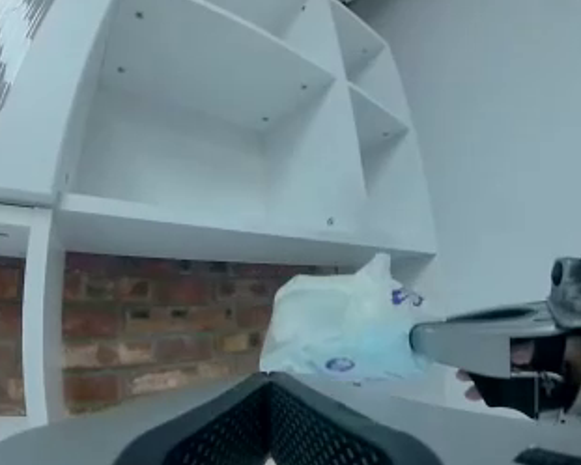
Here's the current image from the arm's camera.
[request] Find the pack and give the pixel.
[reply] (333, 324)
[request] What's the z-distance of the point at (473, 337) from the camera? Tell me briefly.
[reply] The point at (473, 337) has a depth from the camera of 15.8 centimetres.
